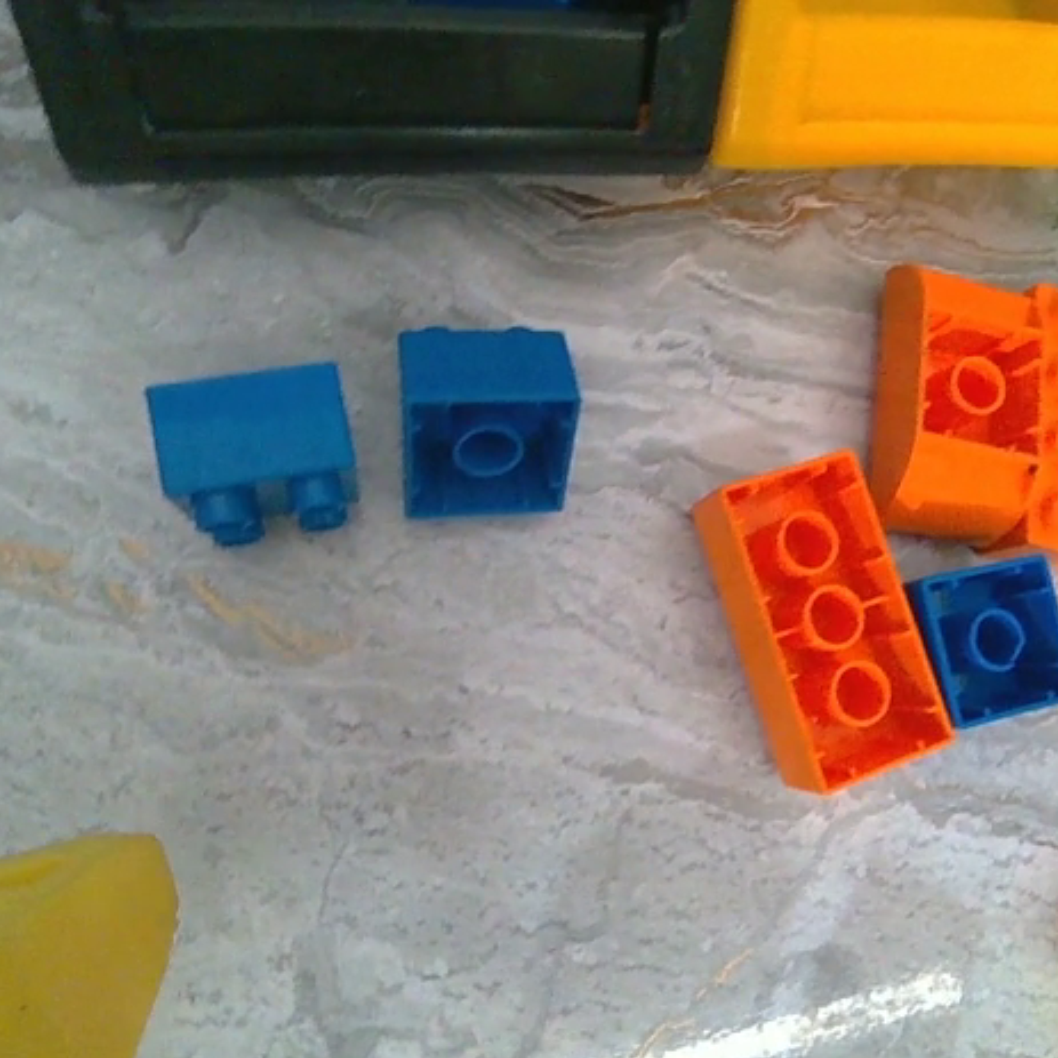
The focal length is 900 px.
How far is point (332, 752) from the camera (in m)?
0.175
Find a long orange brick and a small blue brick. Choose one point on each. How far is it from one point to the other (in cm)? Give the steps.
Long orange brick: pixel (823, 620), depth ≈ 18.6 cm
Small blue brick: pixel (999, 643), depth ≈ 19.1 cm
Difference across the image ≈ 4.0 cm
Depth difference = 19.1 - 18.6 = 0.5 cm
Total distance = √(difference across the image² + depth difference²) = √(4.0² + 0.5²) = 4.0 cm
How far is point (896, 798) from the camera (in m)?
0.201
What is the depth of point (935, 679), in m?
0.184
